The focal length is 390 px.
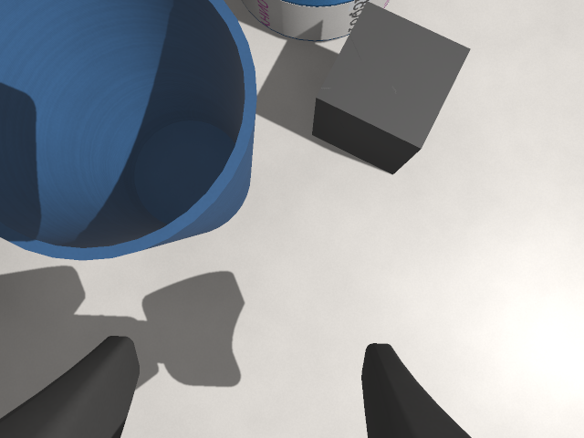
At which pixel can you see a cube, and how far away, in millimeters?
(386,88), 148 millimeters

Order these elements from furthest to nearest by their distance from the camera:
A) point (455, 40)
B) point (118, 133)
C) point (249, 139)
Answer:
point (455, 40) → point (118, 133) → point (249, 139)

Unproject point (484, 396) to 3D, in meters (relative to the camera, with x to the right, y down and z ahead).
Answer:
(0.087, 0.080, 0.177)

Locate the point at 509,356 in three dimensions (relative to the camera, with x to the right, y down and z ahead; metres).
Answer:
(0.099, 0.063, 0.179)

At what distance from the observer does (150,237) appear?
0.095m

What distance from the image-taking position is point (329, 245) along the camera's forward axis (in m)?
0.185

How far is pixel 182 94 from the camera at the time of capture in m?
0.167

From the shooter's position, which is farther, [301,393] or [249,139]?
[301,393]

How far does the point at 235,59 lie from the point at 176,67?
51mm

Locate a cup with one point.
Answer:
(121,123)

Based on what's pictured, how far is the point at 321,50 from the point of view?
0.644 ft

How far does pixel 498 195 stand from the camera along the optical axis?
0.187 metres

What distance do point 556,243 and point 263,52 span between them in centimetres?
16.9

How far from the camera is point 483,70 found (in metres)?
0.194

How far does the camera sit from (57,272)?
0.186 meters

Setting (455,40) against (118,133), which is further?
(455,40)

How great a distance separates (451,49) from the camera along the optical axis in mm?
149

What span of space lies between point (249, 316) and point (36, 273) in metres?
0.103

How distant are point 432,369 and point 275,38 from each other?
176mm
